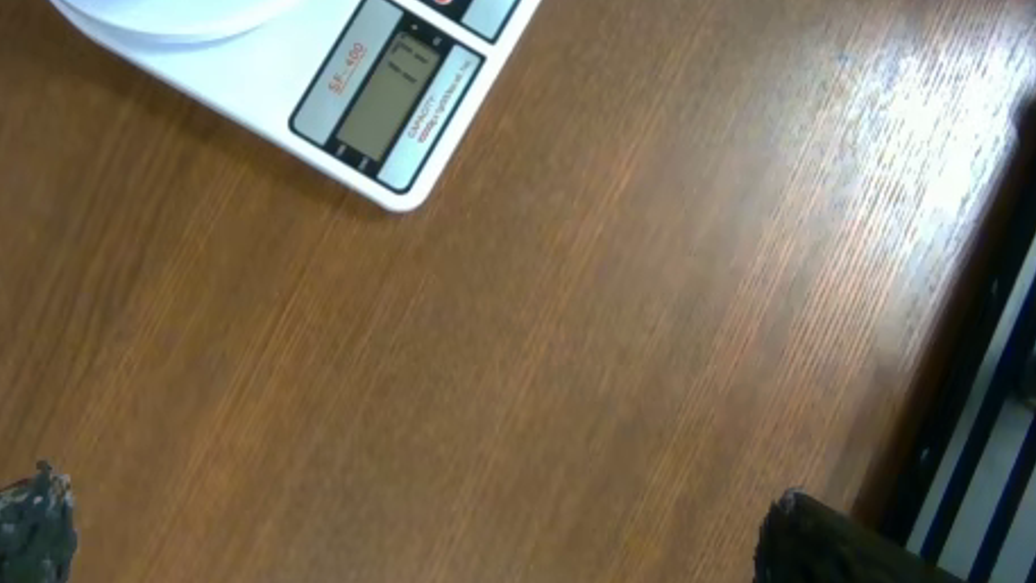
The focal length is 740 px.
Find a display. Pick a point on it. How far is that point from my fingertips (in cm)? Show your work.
Where the fingertips would meet: pixel (420, 527), depth ≈ 9.5 cm
Display: pixel (397, 82), depth ≈ 29.9 cm
Ahead = object depth − fingertip depth = 29.9 − 9.5 = 20.4 cm
Right of the fingertips ≈ -1.1 cm
Down from the fingertips ≈ -10.8 cm
Distance = √(ahead² + right² + down²) = √(20.4² + (-1.1)² + (-10.8)²) = 23.1 cm
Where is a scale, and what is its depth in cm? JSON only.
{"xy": [332, 19], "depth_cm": 29.7}
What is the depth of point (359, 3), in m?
0.299
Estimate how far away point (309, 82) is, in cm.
29.5
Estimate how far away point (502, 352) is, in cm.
30.6
